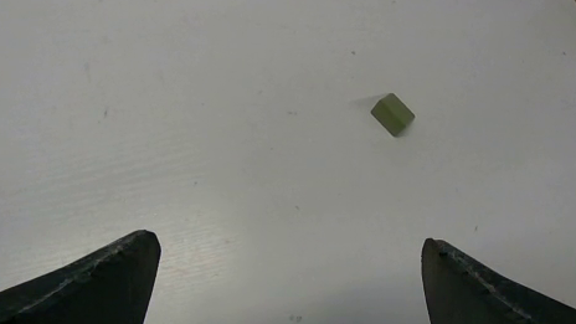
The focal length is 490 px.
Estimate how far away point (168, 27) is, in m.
0.390
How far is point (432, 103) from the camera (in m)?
0.414
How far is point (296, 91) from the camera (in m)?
0.397
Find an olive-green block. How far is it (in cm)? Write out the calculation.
Location: (392, 114)
Edges: (378, 100), (407, 128)
Apparent size = sqrt((407 - 378)^2 + (128 - 100)^2) = 40 px
True size ≈ 3.2 cm
Depth = focal length * true size / apparent size = 490 * 3.2 / 40 = 39.2 cm
